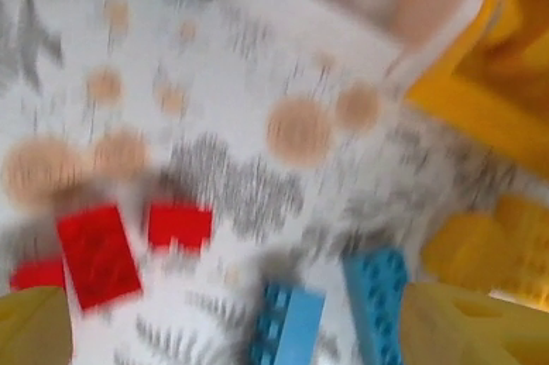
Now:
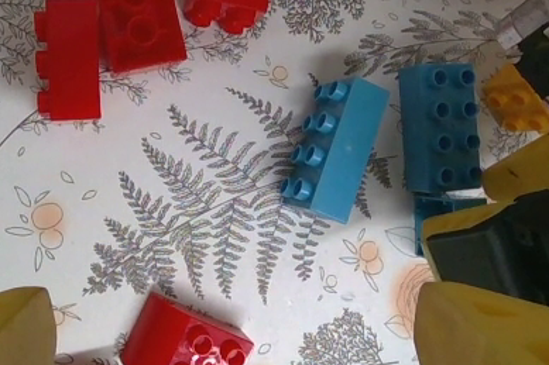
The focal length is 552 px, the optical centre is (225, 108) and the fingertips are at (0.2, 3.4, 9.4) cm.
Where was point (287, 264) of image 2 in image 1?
out of view
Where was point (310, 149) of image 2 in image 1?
[260, 351]
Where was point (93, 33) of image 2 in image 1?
[62, 278]
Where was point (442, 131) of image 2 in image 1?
[380, 314]
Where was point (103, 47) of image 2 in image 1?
[71, 287]
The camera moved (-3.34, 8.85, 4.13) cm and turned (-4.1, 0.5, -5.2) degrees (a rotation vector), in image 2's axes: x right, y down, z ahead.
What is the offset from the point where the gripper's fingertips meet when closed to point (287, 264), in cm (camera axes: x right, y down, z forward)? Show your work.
Match in image 1: out of view, so can't triangulate
Estimated depth ~ 26.3 cm
Right of the camera = (x - centre x) * depth / focal length = (287 - 225) * 26.3 / 552 = 3.0 cm
Down from the camera = (y - centre y) * depth / focal length = (264 - 108) * 26.3 / 552 = 7.4 cm
Offset = (right, down, depth) - fingertips = (3.0, 7.4, 26.3) - (0.2, 3.4, 9.4) = (2.8, 4.0, 16.9) cm
Is that point where the fingertips would close? no
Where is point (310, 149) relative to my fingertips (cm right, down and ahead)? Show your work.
Match in image 1: (260, 351)
Lens distortion: small
Without the rotation = (260, 351) rotated by (4.1, -0.5, 5.2) degrees = (234, 307)
Parallax in y = 307 - 149 = 158 px
Pixels from centre = 307 - 108 = 199 px
Depth = (focal length * move down - pixels from centre * move ahead) / parallax = (552 * 8.85 - 199 * 4.13) / 158 = (4885.2 - 821.87) / 158 = 4063.33 / 158 = 25.7 cm
Right of the camera = (x - centre x) * depth / focal length = (310 - 225) * 25.7 / 552 = 4.0 cm
Down from the camera = (y - centre y) * depth / focal length = (149 - 108) * 25.7 / 552 = 1.9 cm
Offset = (right, down, depth) - fingertips = (4.0, 1.9, 25.7) - (0.2, 3.4, 9.4) = (3.8, -1.5, 16.3) cm
Is that point where the fingertips would close? no
